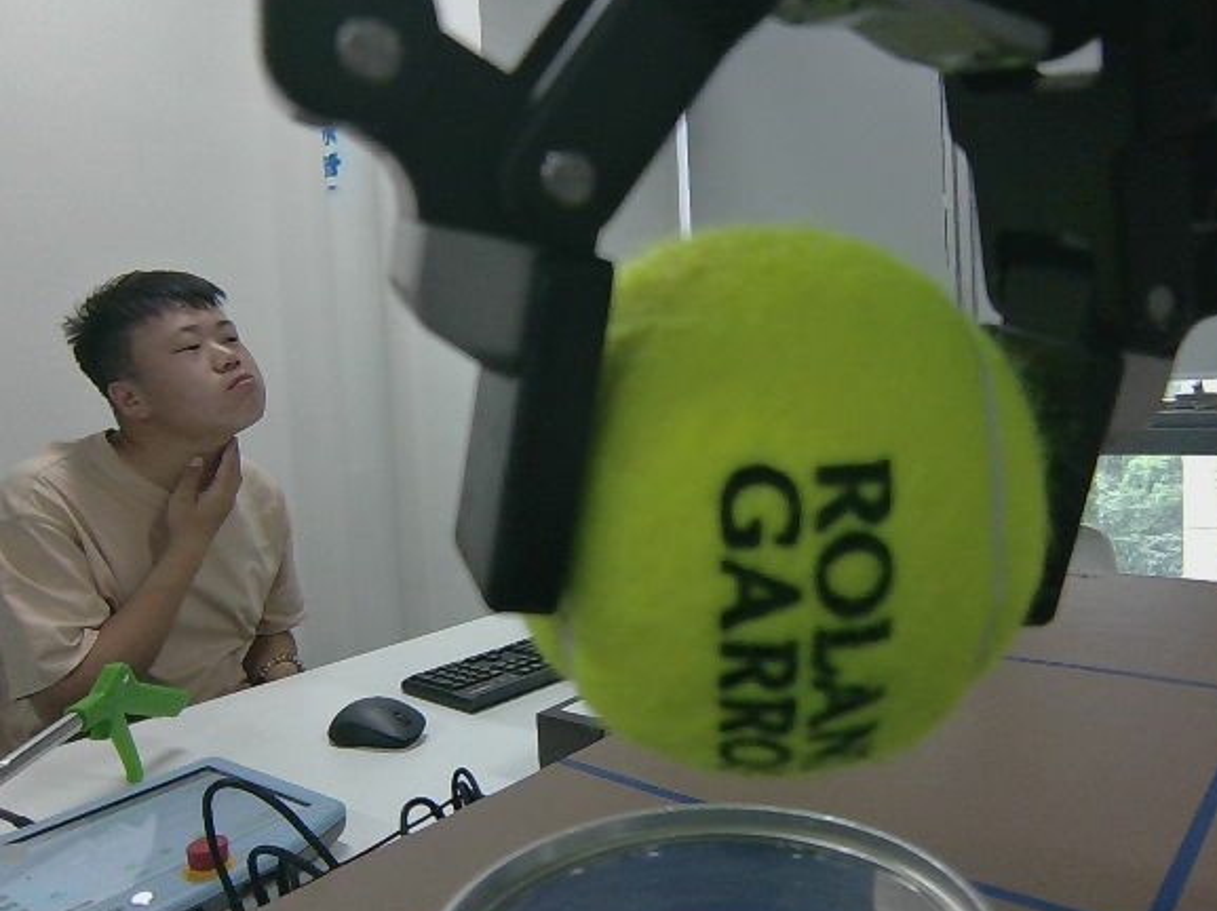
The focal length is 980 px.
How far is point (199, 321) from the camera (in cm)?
129.4
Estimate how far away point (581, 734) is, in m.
0.89
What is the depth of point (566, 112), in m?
0.09
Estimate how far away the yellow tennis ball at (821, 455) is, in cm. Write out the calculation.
Actual span ≈ 6.1 cm
Opposite edges: (743, 770), (873, 247)
Span in pixels = √((873 - 743)² + (770 - 247)²) = 539 px
Distance = focal length · actual span / span in pixels = 980 · 6.1 / 539 = 11.1 cm
